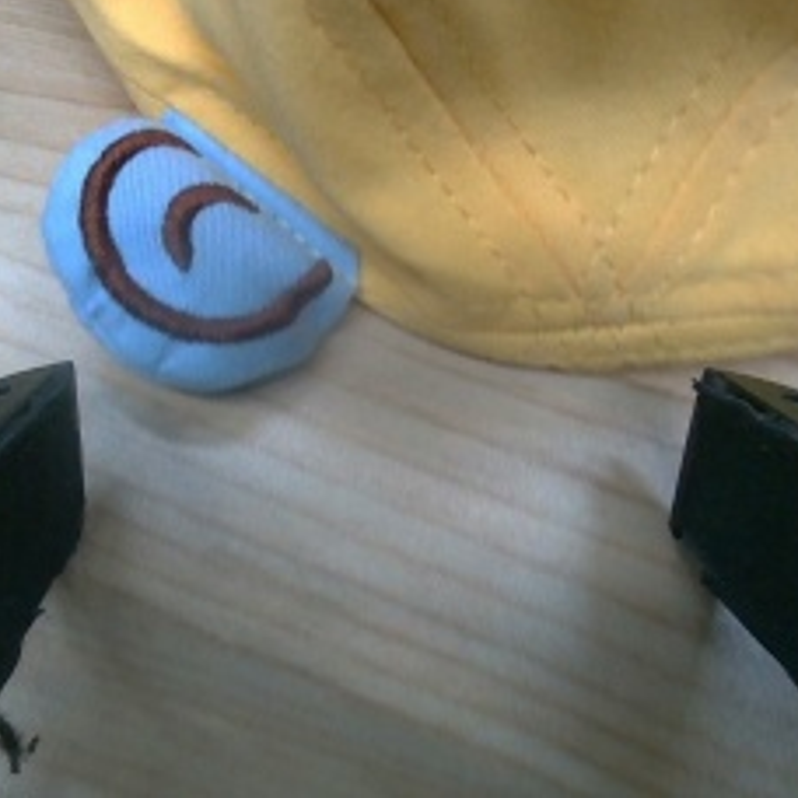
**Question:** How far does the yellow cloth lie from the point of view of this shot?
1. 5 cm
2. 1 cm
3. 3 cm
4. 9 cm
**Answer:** 4

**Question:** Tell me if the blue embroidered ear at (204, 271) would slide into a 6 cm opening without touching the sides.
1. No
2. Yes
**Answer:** 2

